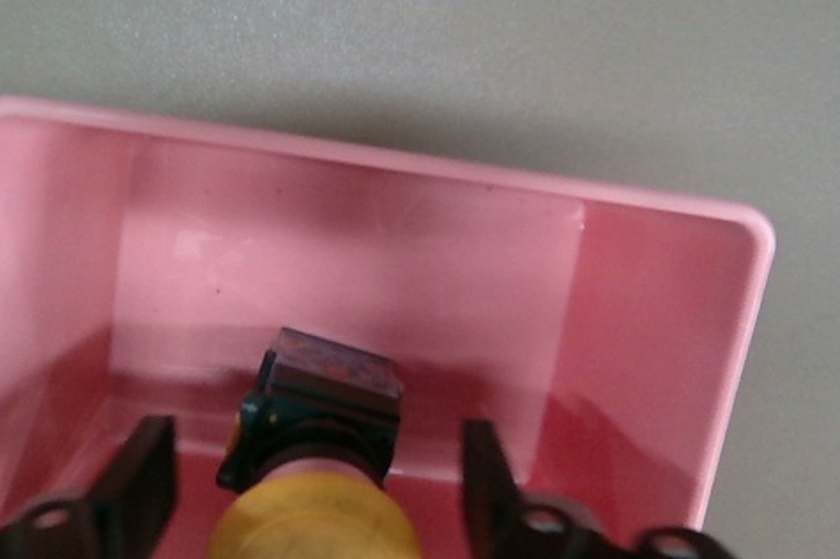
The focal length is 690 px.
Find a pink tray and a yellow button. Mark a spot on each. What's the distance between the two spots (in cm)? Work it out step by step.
Pink tray: at (138, 252), depth ≈ 18.6 cm
Yellow button: at (315, 549), depth ≈ 11.6 cm
Gap across the image ≈ 7.0 cm
Depth gap = 18.6 - 11.6 = 7.0 cm
Straight-line distance = sqrt(gap across the image^2 + depth gap^2) = sqrt(7.0^2 + 7.0^2) = 9.9 cm
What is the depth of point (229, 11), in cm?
17.8
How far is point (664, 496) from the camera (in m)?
0.145
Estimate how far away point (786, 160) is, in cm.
19.5
